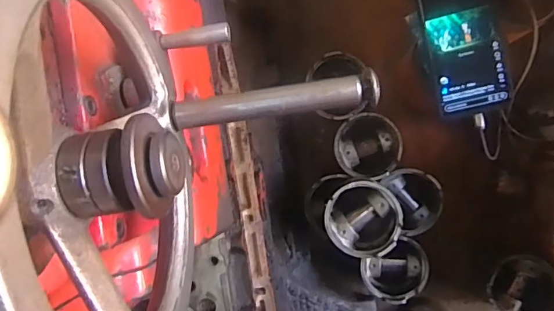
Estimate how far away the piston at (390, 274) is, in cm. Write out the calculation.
Endpoints: (367, 289), (426, 255)
Actual size ~ 10.0 cm
Size in pixels = sqrt((426 - 367)**2 + (289 - 255)**2) = 68 px
Focal length ~ 460 px
Depth = focal length * actual size / size in pixels = 460 * 10.0 / 68 = 67.6 cm
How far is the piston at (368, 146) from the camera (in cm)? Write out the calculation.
Endpoints: (333, 145), (403, 145)
Actual size ~ 10.4 cm
Size in pixels = 403 - 333 = 70 px
Depth = focal length * actual size / size in pixels = 460 * 10.4 / 70 = 68.3 cm
